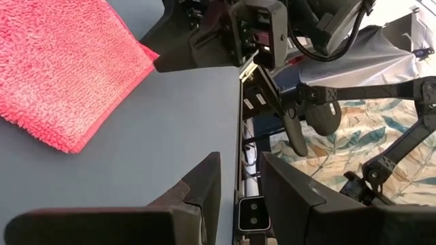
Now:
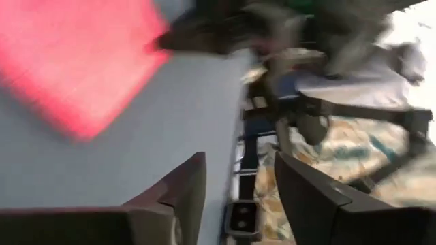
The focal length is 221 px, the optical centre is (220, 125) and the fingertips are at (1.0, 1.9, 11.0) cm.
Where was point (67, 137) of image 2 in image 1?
[58, 150]
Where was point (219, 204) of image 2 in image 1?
[231, 202]
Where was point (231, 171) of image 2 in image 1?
[238, 170]
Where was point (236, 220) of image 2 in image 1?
[248, 217]
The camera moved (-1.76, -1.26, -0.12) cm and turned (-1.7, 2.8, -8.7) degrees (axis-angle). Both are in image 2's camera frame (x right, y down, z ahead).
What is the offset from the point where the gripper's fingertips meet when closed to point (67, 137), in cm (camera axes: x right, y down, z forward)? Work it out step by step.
Same point in image 1: (58, 150)
Lens distortion: small
With the camera's turn undone = (58, 150) rotated by (1.7, -2.8, 8.7) degrees = (40, 118)
Disparity in x = 40 - 67 = -27 px
Pixels from centre = 40 - 220 = -180 px
Depth = (focal length * move right - pixels from centre * move ahead) / disparity = (221 * (-1.76) - (-180) * (-0.12)) / (-27) = (-388.96 - 21.6) / (-27) = -410.56 / (-27) = 15.2 cm
Right of the camera = (x - centre x) * depth / focal length = (67 - 220) * 15.2 / 221 = -10.5 cm
Down from the camera = (y - centre y) * depth / focal length = (137 - 125) * 15.2 / 221 = 0.8 cm
From the fingertips = (right, down, depth) - fingertips = (-10.5, 0.8, 15.2) - (1.0, 1.9, 11.0) = (-11.5, -1.1, 4.2) cm
Would closing now pinch that exact spot? no
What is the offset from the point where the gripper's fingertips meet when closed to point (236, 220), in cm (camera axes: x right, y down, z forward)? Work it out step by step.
Same point in image 1: (248, 217)
Lens distortion: small
With the camera's turn undone = (248, 217) rotated by (1.7, -2.8, 8.7) degrees = (223, 211)
Disparity in x = 223 - 236 = -13 px
Pixels from centre = 223 - 220 = 3 px
Depth = (focal length * move right - pixels from centre * move ahead) / disparity = (221 * (-1.76) - 3 * (-0.12)) / (-13) = (-388.96 - (-0.36)) / (-13) = -388.6 / (-13) = 29.9 cm
Right of the camera: about 2.3 cm
Down from the camera: about 13.0 cm
From the fingertips = (right, down, depth) - fingertips = (2.3, 13.0, 29.9) - (1.0, 1.9, 11.0) = (1.3, 11.1, 18.9) cm
Would closing now pinch that exact spot? no
